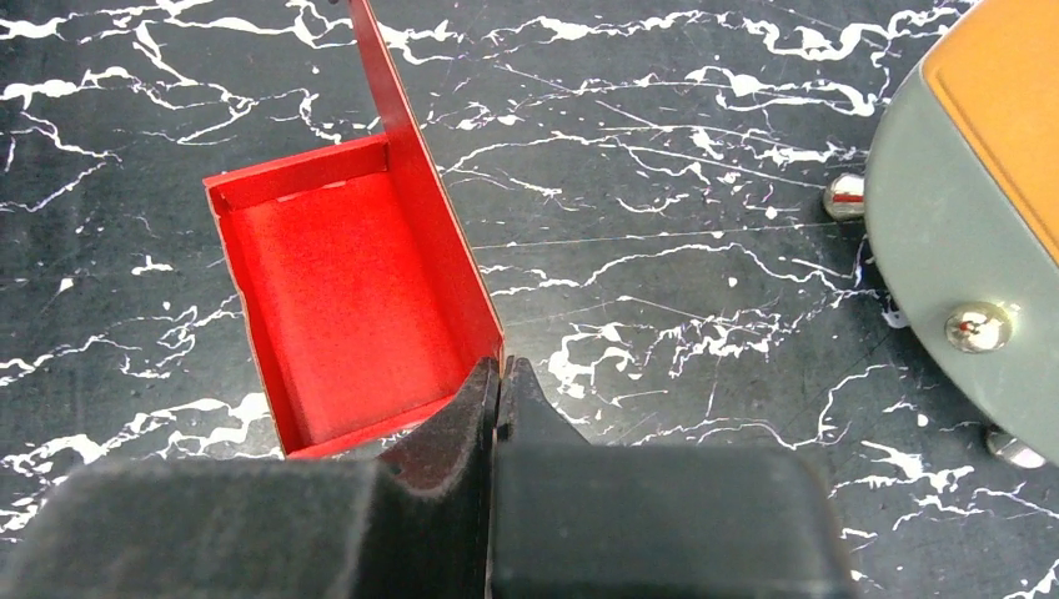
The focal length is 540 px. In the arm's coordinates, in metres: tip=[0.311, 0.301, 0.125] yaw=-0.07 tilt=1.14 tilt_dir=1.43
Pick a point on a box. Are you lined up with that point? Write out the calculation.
Box: pixel (372, 325)
Spot straight below the gripper: (476, 403)
Gap right in the image ≈ -0.049 m
Gap up in the image ≈ 0.035 m
Image right, in the arm's axes = (cos(yaw), sin(yaw)) = (cos(-0.07), sin(-0.07)) = (0.998, -0.070)
Image up, in the arm's axes = (-sin(yaw), cos(yaw)) = (0.070, 0.998)
Move = gap right × image right + gap up × image up = -0.049 × (0.998, -0.070) + 0.035 × (0.070, 0.998) = (-0.046, 0.038) m
New position = tip + move = (0.311, 0.301) + (-0.046, 0.038) = (0.265, 0.339) m
Length of the move = √((-0.046)² + 0.038²) = 0.060 m
Lined up (within 0.02 m)? 0.060 ≥ 0.02, so no
